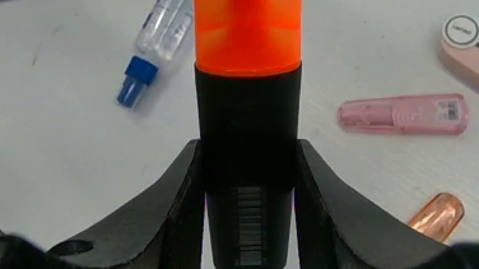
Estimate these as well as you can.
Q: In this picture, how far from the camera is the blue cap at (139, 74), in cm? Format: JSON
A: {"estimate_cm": 38.6}
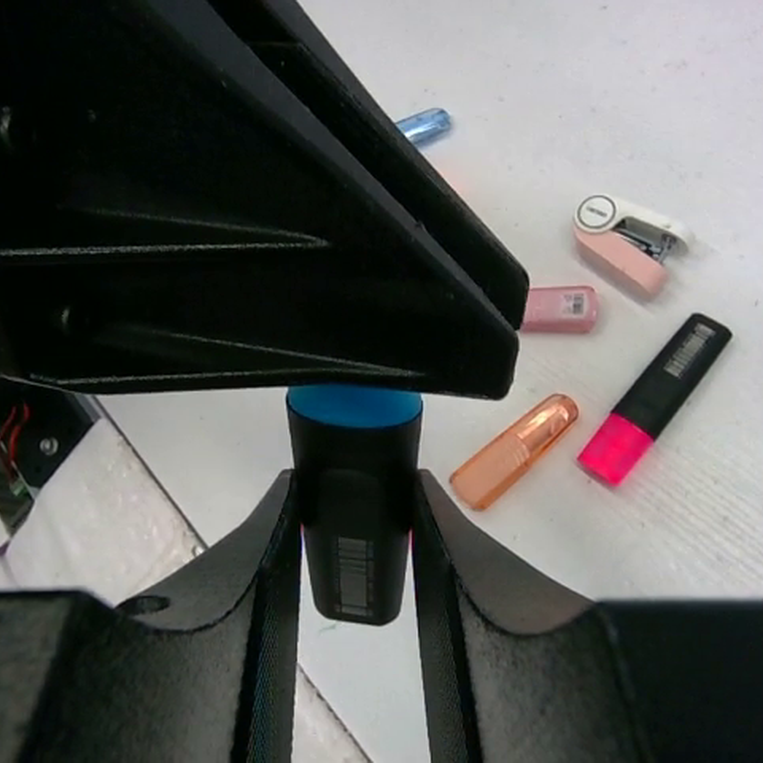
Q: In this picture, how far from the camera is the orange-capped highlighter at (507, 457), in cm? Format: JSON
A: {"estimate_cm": 35.5}
